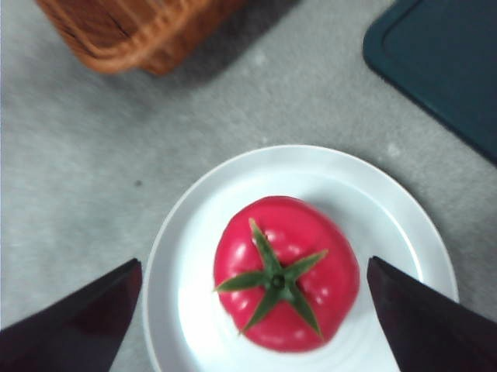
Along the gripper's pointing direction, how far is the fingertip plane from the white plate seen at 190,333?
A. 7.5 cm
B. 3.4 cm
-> A
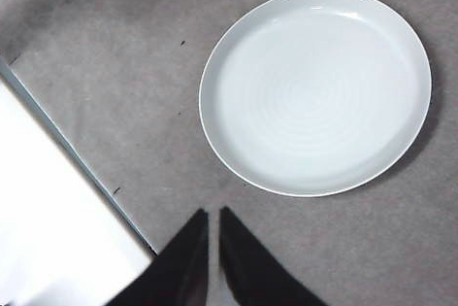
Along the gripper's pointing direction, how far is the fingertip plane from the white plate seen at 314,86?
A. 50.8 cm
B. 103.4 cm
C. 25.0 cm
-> C
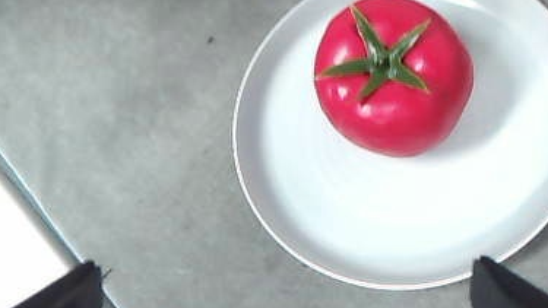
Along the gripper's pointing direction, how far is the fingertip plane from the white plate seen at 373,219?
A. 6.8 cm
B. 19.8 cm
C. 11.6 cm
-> B
